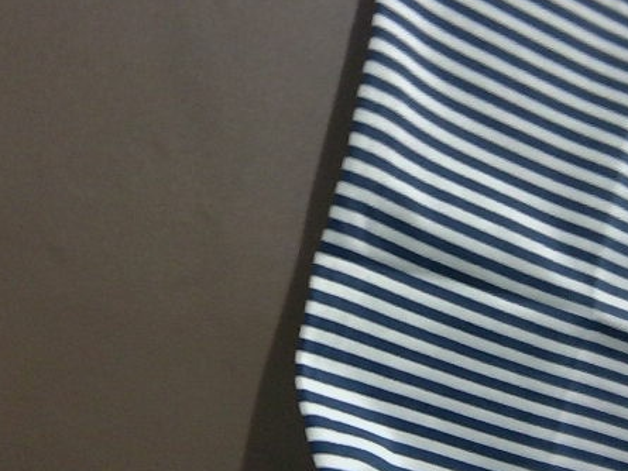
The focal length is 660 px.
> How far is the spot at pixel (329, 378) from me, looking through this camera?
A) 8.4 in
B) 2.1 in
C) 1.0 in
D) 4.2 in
A
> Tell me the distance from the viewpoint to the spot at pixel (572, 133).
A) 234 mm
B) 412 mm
A
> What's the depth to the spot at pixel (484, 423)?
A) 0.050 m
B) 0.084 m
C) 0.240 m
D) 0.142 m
C
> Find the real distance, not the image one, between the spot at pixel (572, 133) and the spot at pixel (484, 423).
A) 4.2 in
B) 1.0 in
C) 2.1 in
A
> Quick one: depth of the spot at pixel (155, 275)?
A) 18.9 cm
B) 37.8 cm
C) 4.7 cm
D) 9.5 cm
A
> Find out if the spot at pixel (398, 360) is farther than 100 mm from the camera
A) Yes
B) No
A
